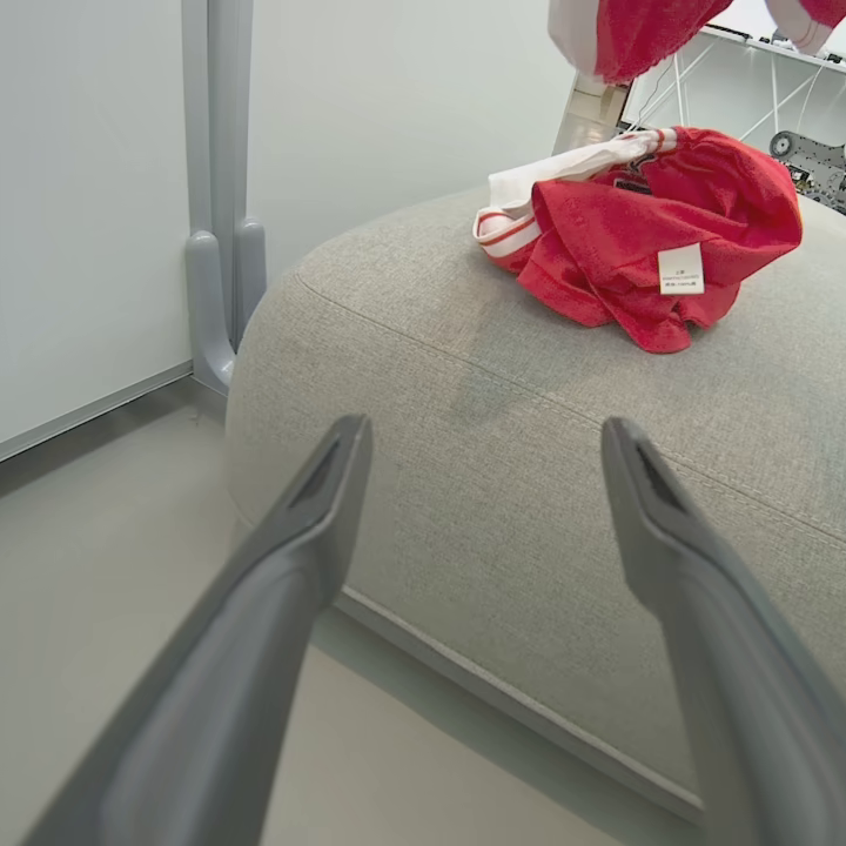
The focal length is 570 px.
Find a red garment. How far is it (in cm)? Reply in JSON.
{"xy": [706, 195], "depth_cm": 36.6}
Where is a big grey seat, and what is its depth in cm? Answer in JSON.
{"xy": [800, 418], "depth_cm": 33.6}
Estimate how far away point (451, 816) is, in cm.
43.0
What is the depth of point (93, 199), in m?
0.492
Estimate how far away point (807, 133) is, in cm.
313.6
